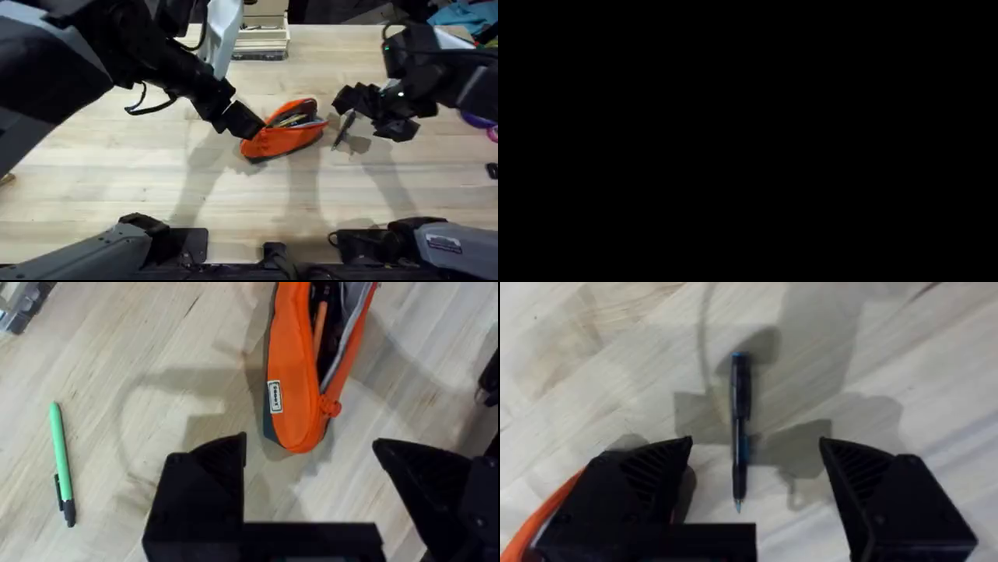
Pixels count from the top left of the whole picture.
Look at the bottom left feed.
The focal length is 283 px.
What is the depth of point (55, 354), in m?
0.328
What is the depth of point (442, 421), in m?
0.399
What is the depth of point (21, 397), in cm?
32.5
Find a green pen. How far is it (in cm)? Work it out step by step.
Position in the image: (60, 462)
Edges: (51, 402), (69, 527)
Span in pixels = √((69 - 51)² + (527 - 402)²) = 126 px
Real span ≈ 14.6 cm
Depth = focal length × real span / span in pixels = 283 × 14.6 / 126 = 32.8 cm
